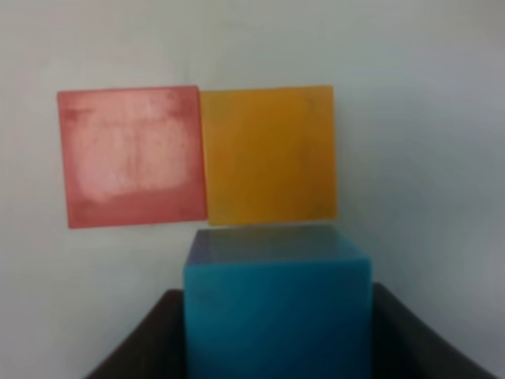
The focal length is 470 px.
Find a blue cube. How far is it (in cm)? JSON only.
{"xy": [278, 296], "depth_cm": 10.8}
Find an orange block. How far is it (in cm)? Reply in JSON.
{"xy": [269, 138], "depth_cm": 14.3}
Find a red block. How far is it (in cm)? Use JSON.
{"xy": [132, 141], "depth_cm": 14.3}
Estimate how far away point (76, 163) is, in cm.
14.3
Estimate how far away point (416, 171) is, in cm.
18.6
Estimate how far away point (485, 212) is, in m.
0.19
